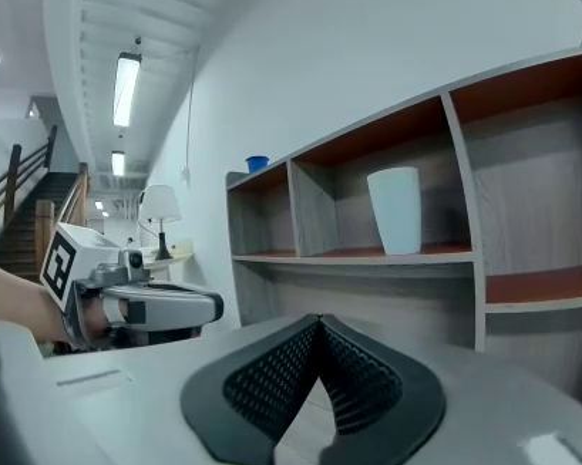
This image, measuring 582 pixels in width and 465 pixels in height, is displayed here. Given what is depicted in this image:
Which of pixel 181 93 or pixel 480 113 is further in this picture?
pixel 181 93

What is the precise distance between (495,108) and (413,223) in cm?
23.4

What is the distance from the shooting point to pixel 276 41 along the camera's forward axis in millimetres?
662

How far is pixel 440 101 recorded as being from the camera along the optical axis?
0.22 meters

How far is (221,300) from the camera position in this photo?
0.19 m

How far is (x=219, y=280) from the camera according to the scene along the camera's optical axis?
113.8 centimetres

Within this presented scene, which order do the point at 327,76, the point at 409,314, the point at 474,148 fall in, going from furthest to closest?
the point at 327,76 → the point at 409,314 → the point at 474,148

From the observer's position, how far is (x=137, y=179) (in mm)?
4229

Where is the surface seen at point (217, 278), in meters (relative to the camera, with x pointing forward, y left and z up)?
(1.161, 0.404, -0.249)

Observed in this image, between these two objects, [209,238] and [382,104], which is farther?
[209,238]

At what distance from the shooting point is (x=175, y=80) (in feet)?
6.24

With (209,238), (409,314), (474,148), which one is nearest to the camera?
(474,148)

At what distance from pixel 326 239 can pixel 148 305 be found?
374mm

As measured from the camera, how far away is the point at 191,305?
17.1cm

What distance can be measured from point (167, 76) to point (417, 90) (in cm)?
253.0

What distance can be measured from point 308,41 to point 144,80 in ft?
7.43

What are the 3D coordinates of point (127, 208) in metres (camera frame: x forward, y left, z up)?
(4.441, 3.779, 0.485)

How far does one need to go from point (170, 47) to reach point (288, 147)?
1966 mm

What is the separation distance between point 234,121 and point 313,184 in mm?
684

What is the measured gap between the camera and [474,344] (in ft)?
0.93

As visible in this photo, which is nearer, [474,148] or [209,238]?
[474,148]

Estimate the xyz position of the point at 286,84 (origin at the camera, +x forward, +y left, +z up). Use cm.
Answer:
(63.1, 2.7, 49.4)

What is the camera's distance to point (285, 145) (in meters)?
0.65
